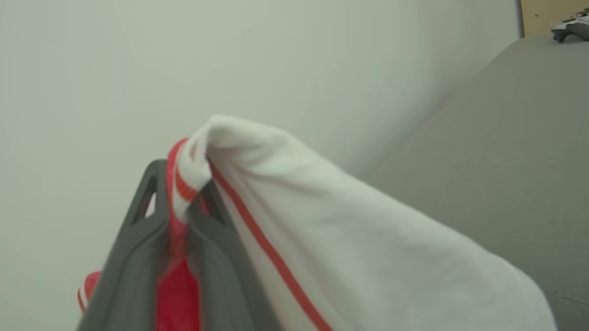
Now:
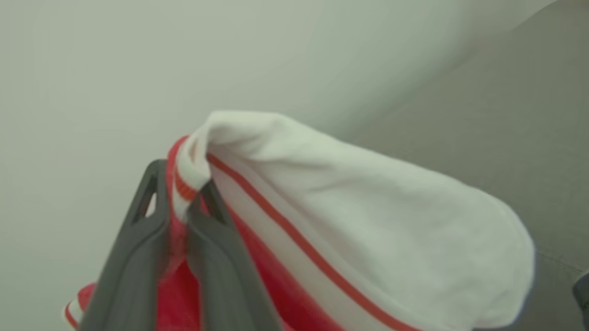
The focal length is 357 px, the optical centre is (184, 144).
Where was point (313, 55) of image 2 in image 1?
[294, 123]
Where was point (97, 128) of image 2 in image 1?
[92, 219]
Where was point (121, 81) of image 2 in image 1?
[112, 171]
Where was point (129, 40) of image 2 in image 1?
[116, 132]
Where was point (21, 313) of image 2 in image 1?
out of view
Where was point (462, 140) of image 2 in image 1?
[451, 188]
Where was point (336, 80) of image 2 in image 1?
[321, 143]
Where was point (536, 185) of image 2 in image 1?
[531, 224]
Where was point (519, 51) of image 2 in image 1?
[487, 94]
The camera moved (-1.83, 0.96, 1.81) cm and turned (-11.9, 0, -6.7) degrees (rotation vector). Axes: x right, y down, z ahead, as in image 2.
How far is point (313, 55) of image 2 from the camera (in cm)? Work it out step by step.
Match in image 1: (294, 123)
Lens distortion: small
With the camera's turn undone = (294, 123) rotated by (11.9, 0, 6.7) degrees = (304, 60)
Disparity in x = 304 − 313 = -9 px, too small to triangulate
Depth by eye ≈ 88.2 cm
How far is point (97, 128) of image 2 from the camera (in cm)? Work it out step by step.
Match in image 1: (92, 219)
Lens distortion: small
With the camera's turn undone = (92, 219) rotated by (11.9, 0, 6.7) degrees = (90, 133)
Disparity in x = 90 − 97 = -7 px, too small to triangulate
Depth by eye ≈ 69.0 cm
